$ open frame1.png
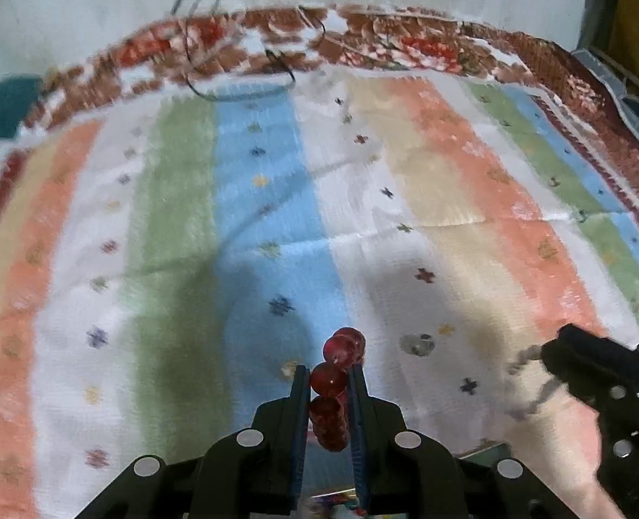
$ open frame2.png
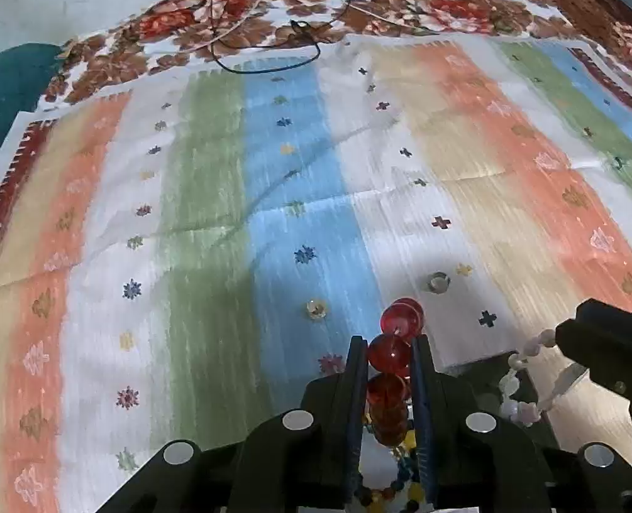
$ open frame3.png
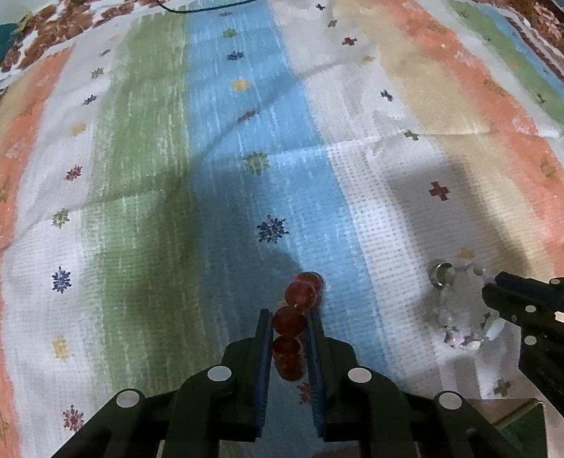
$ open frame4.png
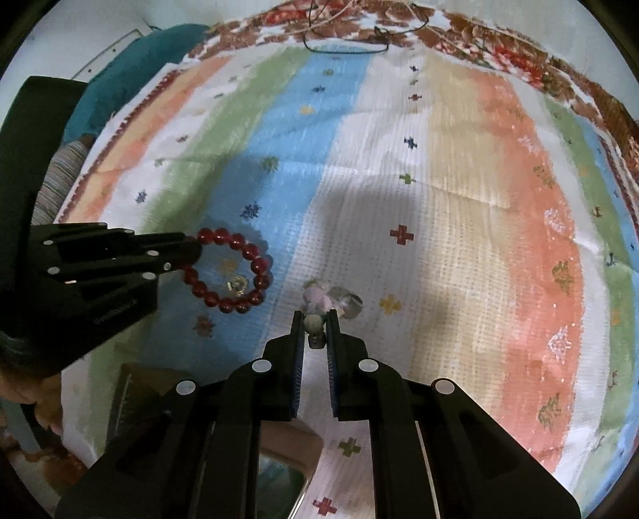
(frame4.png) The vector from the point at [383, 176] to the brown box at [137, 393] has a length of 269 mm.
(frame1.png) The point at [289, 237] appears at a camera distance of 338 mm.
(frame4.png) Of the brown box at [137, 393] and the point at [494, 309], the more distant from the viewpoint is the point at [494, 309].
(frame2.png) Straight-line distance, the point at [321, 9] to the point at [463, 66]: 356 mm.
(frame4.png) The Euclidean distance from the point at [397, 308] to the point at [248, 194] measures 177 mm.
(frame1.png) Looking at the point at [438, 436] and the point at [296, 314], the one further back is the point at [296, 314].
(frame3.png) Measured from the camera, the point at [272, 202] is 223 mm away.
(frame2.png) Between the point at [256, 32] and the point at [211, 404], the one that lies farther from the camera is the point at [256, 32].
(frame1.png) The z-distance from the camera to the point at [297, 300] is 299 mm.
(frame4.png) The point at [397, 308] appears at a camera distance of 173 mm.
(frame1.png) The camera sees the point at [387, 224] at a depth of 353 mm.
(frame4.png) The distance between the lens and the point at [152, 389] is 112 mm.
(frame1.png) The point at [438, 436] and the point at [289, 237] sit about 234 mm from each other.
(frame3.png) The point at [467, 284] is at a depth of 191 mm.
